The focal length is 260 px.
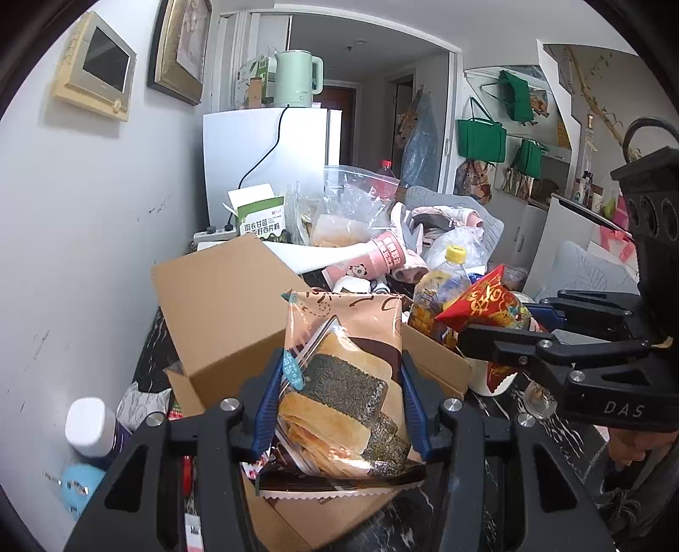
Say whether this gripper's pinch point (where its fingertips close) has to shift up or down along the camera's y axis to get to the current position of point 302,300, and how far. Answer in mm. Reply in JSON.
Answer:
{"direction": "up", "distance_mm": 29}

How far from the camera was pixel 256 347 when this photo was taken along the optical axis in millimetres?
322

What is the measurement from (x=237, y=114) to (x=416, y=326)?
0.865 metres

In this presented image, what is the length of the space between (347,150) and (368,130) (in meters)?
0.531

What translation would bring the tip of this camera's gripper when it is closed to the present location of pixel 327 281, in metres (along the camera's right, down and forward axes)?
(-0.022, -0.047, 0.422)

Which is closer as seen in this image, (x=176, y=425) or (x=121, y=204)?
(x=176, y=425)

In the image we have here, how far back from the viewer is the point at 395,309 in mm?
119

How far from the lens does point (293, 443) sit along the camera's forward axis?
85mm

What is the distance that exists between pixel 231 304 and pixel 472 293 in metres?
0.326

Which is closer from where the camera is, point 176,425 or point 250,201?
point 176,425

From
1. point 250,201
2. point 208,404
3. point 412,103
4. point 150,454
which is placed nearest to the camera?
point 150,454

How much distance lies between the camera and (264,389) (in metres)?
0.088

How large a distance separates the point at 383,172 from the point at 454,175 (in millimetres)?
1325

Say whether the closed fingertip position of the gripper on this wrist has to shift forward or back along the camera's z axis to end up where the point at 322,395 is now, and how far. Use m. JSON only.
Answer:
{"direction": "back", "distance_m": 0.034}

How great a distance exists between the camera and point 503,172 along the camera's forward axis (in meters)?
1.883

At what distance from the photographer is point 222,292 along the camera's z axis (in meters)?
0.374

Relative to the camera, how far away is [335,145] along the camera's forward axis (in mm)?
883

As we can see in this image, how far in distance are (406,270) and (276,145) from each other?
625 millimetres

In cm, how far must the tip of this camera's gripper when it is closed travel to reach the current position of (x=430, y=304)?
25.9

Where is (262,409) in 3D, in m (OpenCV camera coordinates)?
(-0.025, 0.041, 0.078)

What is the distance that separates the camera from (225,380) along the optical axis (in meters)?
0.301

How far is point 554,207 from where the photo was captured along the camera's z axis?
4.020 feet

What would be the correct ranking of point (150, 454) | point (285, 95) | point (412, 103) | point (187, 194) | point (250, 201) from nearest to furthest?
point (150, 454), point (250, 201), point (285, 95), point (187, 194), point (412, 103)

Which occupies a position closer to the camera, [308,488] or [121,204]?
[308,488]

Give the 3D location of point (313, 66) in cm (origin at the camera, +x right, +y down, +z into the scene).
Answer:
(-9.6, -86.9, 74.7)

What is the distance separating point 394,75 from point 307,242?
109.26 inches

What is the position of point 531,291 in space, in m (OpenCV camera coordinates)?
(1.398, 0.026, 1.506)
